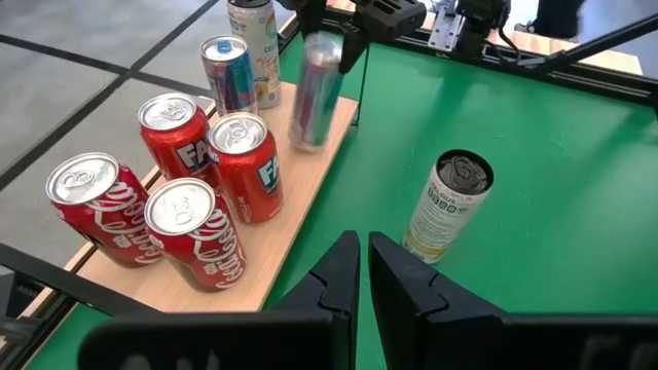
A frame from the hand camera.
Question: From the camera's view, would pushing the silver can at (321, 78) on its left side make it slide toward the Coke can at (192, 234)?
Answer: No

Question: If the robot visits the Coke can at (192, 234) first and then the silver can at (321, 78), which way does it travel between them, right or left?
Answer: Right

Question: Would swinging the camera left bring the red can at (97, 193) closer to the middle of the image?
Answer: Yes

